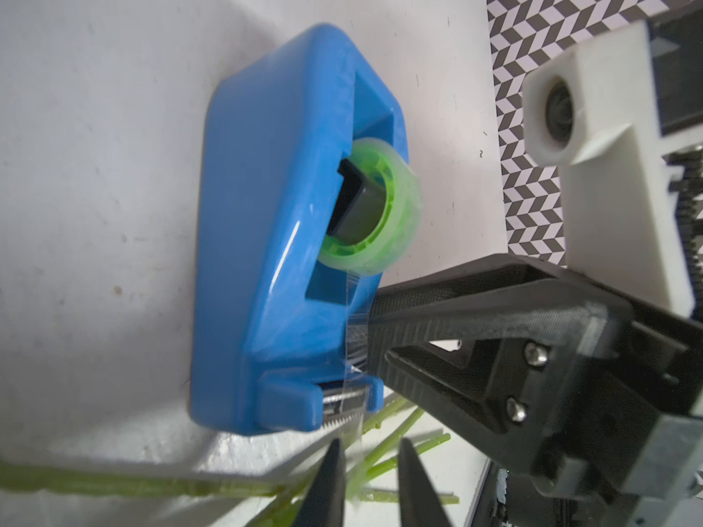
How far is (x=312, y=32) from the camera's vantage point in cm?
8.3

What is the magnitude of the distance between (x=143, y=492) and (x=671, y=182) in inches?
7.05

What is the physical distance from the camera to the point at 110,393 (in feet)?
0.243

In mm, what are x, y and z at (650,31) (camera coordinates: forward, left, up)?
(87, -84, 62)

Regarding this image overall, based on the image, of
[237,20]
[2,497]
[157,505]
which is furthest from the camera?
[237,20]

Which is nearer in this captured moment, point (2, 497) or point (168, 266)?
point (2, 497)

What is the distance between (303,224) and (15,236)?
2.48 inches

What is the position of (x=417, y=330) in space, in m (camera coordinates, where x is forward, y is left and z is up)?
(0.099, -0.022, -0.021)

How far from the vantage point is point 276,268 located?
75 mm

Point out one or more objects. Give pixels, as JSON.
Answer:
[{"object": "translucent pale green tape roll", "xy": [405, 209]}, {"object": "clear tape strip", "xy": [354, 319]}, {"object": "toothed metal cutter", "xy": [344, 403]}]

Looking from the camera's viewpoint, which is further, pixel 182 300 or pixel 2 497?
pixel 182 300

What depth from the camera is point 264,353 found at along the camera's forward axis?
7.9 centimetres

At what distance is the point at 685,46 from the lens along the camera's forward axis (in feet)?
0.287

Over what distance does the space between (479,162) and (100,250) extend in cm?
43.6

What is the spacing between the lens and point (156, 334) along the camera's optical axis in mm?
84

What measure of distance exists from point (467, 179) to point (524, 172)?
267 mm

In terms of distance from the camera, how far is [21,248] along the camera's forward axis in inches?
2.47

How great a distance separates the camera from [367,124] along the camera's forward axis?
4.43 inches
